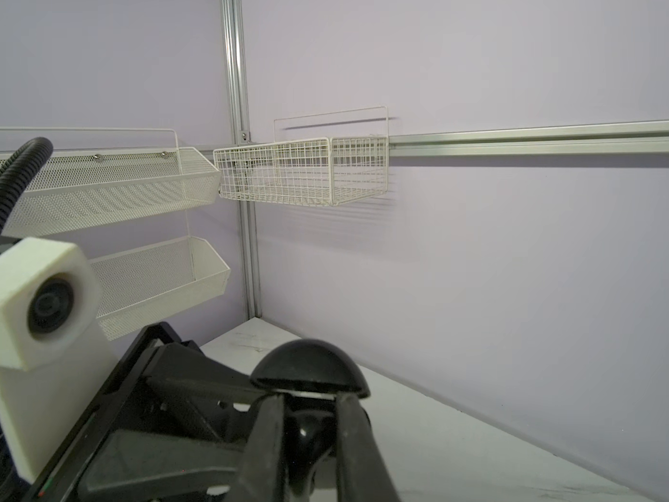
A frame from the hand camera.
Question: Judging by depth only, is the spot at x=223, y=236 nearer to the viewer than the spot at x=601, y=177?
Answer: no

Question: Less than 140 centimeters between the lens and the spot at x=141, y=160?
Answer: yes

Question: What is the Euclidean distance between the spot at x=454, y=188 and the spot at x=320, y=228? Tell me briefly.
Answer: ~27.7 centimeters

